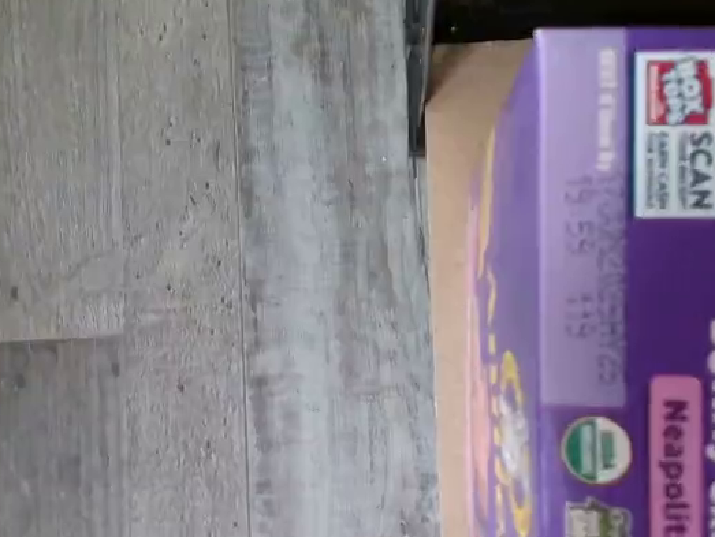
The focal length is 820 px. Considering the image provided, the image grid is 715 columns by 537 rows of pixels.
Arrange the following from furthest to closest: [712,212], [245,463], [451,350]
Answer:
1. [245,463]
2. [451,350]
3. [712,212]

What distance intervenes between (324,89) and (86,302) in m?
0.15

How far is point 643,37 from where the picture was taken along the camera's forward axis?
124 millimetres

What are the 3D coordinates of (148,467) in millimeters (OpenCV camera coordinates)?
(-100, 95, 397)

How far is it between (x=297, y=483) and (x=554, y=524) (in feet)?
0.93

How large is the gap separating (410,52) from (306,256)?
10.9cm

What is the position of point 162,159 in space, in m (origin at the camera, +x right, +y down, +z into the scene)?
(-0.096, -0.053, 0.404)

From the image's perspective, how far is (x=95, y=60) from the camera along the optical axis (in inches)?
16.06

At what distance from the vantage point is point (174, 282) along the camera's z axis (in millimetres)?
401

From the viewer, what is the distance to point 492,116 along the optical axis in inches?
12.83

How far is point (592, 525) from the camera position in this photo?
12.1 cm

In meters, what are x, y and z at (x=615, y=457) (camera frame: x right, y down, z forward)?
(0.038, 0.028, 0.121)

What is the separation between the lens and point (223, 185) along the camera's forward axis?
40.3cm

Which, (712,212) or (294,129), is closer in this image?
(712,212)

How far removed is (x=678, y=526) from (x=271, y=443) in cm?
29.3

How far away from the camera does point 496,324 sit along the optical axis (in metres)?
0.17

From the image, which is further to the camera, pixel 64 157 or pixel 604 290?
pixel 64 157

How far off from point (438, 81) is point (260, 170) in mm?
112

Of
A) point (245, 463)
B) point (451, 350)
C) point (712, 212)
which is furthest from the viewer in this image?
point (245, 463)

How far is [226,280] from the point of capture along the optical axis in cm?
40.0

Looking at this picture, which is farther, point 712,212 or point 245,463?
point 245,463

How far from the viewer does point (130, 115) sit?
0.41 meters

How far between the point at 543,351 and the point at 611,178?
0.091 feet
